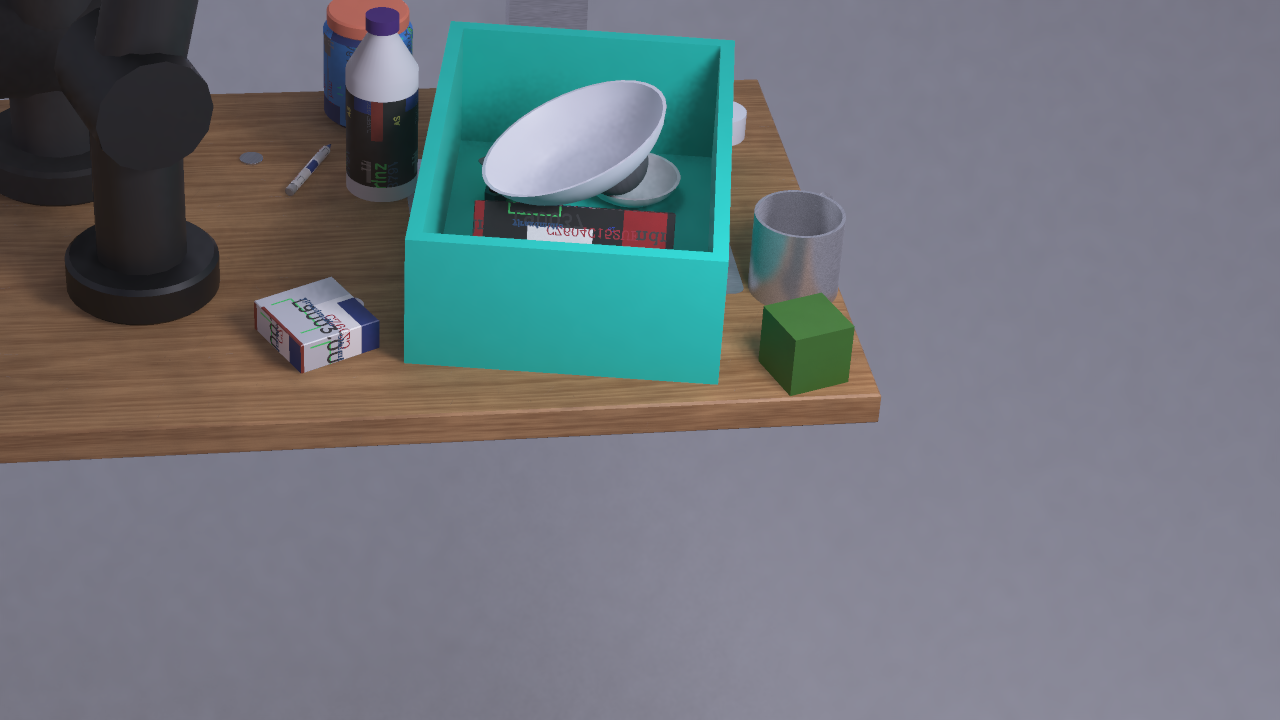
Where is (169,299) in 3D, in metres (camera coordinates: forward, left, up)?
(2.334, 0.391, 0.050)

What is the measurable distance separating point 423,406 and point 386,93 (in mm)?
337

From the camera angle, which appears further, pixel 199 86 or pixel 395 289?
pixel 395 289

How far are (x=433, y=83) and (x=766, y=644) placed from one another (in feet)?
4.781

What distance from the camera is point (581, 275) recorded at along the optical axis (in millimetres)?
2265

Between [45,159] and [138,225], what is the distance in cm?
21.7

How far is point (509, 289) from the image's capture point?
2.276 meters

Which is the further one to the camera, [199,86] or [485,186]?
[485,186]

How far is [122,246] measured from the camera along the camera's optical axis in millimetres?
2329

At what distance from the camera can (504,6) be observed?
4791 mm

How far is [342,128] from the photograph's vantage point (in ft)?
8.643

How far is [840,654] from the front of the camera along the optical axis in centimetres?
342.8

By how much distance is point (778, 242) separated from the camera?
2383mm

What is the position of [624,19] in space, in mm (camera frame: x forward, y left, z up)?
(4776, 26, 578)

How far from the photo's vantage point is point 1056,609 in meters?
3.523

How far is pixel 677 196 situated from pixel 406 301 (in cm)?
36.8

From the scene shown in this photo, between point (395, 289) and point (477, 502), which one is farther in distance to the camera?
point (477, 502)
